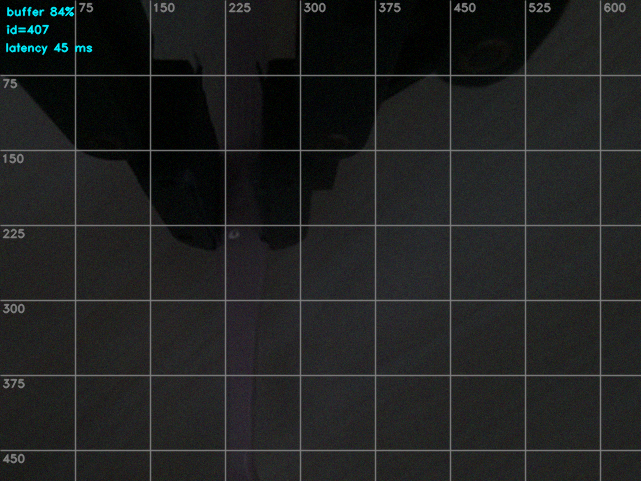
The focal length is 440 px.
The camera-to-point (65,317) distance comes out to fourteen centimetres.
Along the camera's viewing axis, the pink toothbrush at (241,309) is ten centimetres out.
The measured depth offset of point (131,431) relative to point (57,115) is eight centimetres.
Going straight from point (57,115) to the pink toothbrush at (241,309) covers six centimetres.
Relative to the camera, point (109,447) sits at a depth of fourteen centimetres.
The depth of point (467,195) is fourteen centimetres.
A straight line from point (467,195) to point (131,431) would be thirteen centimetres long.
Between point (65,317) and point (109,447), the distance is five centimetres.
